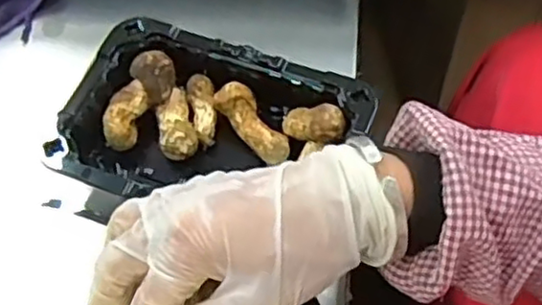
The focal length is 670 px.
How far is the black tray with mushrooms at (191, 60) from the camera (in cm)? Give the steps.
Endpoints: (94, 58), (367, 136)
Real size ≈ 18.2 cm
Size in pixels = √((367 − 94)² + (136 − 58)²) = 284 px
Depth = focal length × real size ÷ size in pixels = 670 × 18.2 ÷ 284 = 42.9 cm
